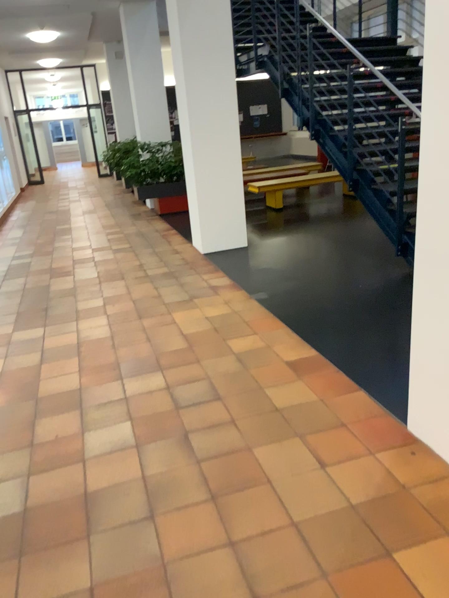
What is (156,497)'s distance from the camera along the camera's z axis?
2076 mm

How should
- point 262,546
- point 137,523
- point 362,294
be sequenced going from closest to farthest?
point 262,546, point 137,523, point 362,294

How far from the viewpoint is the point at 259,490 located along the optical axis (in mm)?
2064

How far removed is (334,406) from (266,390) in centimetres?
40

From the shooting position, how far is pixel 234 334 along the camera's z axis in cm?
362

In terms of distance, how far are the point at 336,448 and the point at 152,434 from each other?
3.00 ft

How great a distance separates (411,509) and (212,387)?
1.30m

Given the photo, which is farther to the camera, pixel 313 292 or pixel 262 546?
pixel 313 292

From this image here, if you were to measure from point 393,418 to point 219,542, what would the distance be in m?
1.13

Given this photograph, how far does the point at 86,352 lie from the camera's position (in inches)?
140

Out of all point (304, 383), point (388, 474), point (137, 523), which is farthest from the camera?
point (304, 383)

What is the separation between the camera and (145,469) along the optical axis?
226 centimetres

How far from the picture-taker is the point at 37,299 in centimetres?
482

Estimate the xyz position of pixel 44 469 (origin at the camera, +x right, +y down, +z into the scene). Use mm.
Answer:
(-845, 837, 2336)

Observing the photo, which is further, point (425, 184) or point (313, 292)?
point (313, 292)

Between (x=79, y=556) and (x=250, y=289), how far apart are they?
2.99m

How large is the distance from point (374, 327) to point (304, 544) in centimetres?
200

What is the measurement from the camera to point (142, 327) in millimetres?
3922

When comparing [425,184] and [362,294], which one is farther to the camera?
[362,294]

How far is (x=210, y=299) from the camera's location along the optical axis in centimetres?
439

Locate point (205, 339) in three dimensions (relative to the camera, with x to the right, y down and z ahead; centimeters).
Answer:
(-13, 34, 359)

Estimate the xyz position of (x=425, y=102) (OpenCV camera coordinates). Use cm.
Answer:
(76, -71, 185)

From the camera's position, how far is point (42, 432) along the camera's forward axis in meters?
2.64
